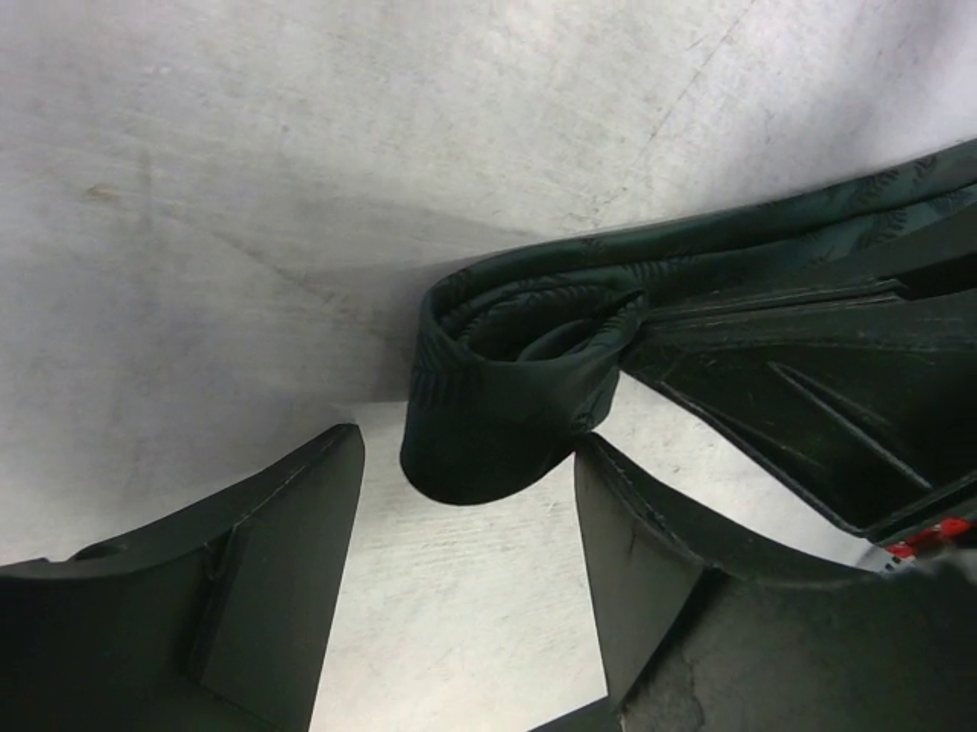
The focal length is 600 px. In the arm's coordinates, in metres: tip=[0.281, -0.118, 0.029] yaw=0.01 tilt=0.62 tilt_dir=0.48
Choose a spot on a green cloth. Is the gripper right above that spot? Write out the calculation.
Green cloth: pixel (527, 339)
Spot straight below the gripper: (465, 441)
Gap right in the picture ≈ 0.021 m
Gap up in the picture ≈ 0.020 m
Picture right, in the arm's axes = (cos(yaw), sin(yaw)) = (cos(0.01), sin(0.01)) = (1.000, 0.010)
Picture up, in the arm's axes = (-sin(yaw), cos(yaw)) = (-0.010, 1.000)
Move = gap right × picture right + gap up × picture up = 0.021 × (1.000, 0.010) + 0.020 × (-0.010, 1.000) = (0.021, 0.020) m
Goal = tip + move = (0.281, -0.118) + (0.021, 0.020) = (0.302, -0.098) m
Distance to move = √(0.021² + 0.020²) = 0.029 m
Lined up (within 0.02 m)? 0.029 ≥ 0.02, so no
